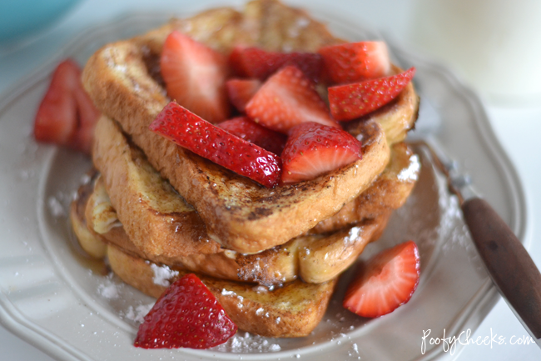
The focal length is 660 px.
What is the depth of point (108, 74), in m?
0.242
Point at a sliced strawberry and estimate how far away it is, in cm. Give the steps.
Location: (217, 145)
Edge pixels: (159, 115), (279, 175)
Span in pixels = √((279 - 159)² + (175 - 115)²) = 134 px
Physical span ≈ 4.2 cm
Depth = focal length × physical span / span in pixels = 660 × 4.2 / 134 = 20.7 cm
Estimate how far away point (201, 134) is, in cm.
20.8
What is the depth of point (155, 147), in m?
0.224
